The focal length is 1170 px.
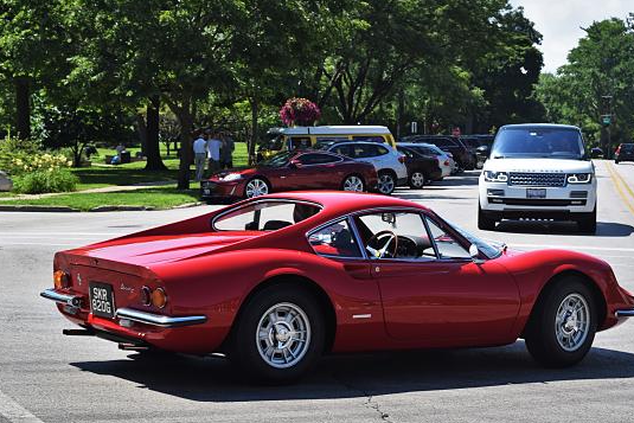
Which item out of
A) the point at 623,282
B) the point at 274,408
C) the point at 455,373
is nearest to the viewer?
the point at 274,408

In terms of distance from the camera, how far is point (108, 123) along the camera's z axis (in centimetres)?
5678

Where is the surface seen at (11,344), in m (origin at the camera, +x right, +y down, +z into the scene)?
(-2.44, 1.06, 9.40)

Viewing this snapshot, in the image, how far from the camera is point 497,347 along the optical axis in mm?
9629

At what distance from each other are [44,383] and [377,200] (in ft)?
8.70

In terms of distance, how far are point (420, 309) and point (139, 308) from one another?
77.5 inches

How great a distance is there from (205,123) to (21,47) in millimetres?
35771

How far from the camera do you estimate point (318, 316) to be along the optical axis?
7.79 m

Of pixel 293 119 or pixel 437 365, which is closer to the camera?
pixel 437 365

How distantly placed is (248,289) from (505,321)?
2.09 meters

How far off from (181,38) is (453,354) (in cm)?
2690

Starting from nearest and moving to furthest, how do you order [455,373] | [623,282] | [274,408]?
1. [274,408]
2. [455,373]
3. [623,282]

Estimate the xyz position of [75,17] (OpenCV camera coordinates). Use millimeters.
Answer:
(-7340, -5901, 35850)

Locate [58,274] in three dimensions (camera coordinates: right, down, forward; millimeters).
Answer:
(-1875, 456, 8549)

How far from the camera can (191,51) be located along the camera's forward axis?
35.2m

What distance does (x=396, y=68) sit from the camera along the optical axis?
6357cm

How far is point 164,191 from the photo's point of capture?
35837 millimetres

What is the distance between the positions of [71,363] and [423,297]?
265 cm

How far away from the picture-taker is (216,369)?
849 cm

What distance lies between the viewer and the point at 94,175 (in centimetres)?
4829

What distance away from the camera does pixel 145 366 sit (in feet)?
28.2

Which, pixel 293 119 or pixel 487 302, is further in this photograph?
pixel 293 119

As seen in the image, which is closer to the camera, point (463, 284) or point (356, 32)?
point (463, 284)
